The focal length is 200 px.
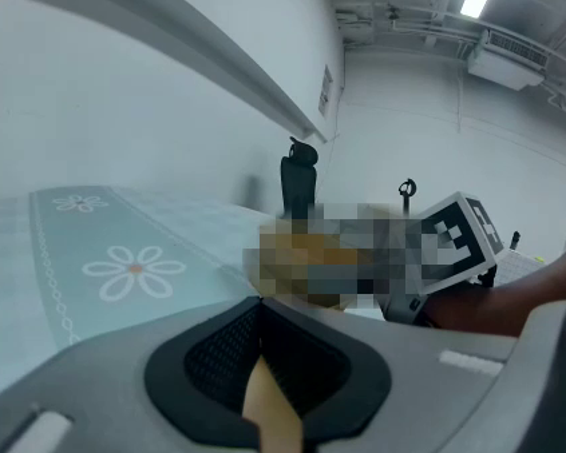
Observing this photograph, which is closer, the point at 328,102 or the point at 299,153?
the point at 299,153

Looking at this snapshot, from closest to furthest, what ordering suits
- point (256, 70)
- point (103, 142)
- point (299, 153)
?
point (103, 142) < point (256, 70) < point (299, 153)

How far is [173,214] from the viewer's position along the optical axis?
1.748 ft

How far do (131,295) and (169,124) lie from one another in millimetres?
812

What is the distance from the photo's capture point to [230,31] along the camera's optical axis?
25.10 inches

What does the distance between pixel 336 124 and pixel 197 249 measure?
3.036m

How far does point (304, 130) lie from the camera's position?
223.6cm

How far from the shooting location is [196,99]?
80.7 cm

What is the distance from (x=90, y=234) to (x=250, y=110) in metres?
1.259

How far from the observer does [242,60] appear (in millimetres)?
862

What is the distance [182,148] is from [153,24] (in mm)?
570

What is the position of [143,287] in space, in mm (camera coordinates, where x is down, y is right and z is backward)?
(92, -190, -241)

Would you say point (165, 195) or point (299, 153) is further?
point (299, 153)

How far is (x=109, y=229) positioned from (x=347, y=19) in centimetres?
327.3

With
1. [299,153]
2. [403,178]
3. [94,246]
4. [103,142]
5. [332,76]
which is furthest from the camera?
[403,178]

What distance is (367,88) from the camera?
2520 mm

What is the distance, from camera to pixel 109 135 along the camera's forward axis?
52.2 centimetres

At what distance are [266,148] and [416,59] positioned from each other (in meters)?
2.832

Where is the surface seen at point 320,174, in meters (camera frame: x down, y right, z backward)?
(-0.756, 0.559, -2.893)

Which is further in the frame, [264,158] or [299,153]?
[264,158]

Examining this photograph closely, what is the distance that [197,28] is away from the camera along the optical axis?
22.55 inches

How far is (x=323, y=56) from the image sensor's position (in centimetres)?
172.8

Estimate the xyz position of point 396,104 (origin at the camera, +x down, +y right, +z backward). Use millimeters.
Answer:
(-1679, 1680, -2426)
